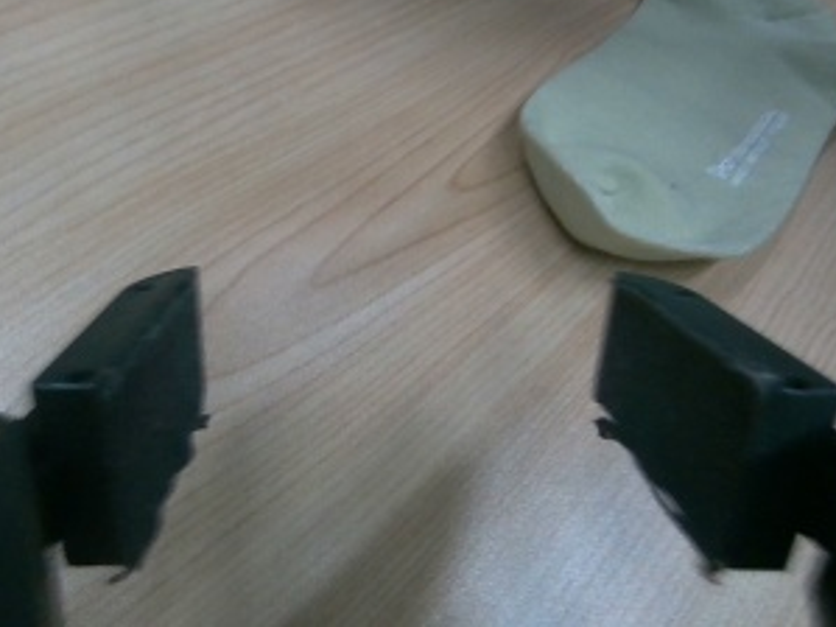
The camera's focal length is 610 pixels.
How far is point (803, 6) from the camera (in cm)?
24.1
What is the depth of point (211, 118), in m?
0.158
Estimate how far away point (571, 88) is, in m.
0.192
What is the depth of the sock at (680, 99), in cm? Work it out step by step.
True span ≈ 8.0 cm
Endpoints: (611, 37), (792, 201)
Apparent span = √((792 - 611)² + (201 - 37)²) = 244 px
Depth = focal length × true span / apparent span = 610 × 8.0 / 244 = 20.0 cm
